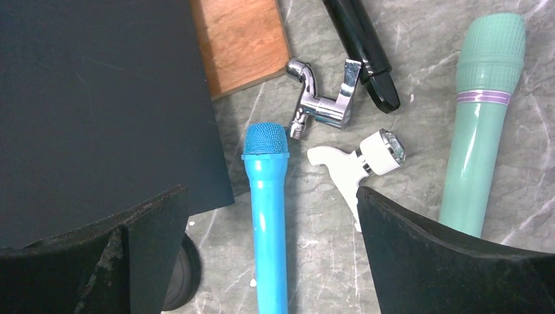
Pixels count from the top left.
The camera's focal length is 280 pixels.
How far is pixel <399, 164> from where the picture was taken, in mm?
251

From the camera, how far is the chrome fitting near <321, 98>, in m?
0.281

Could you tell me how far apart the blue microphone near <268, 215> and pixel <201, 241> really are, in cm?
12.1

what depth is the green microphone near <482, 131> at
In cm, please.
22.2

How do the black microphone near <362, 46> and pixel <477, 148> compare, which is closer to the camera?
pixel <477, 148>

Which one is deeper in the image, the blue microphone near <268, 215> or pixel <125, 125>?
blue microphone near <268, 215>

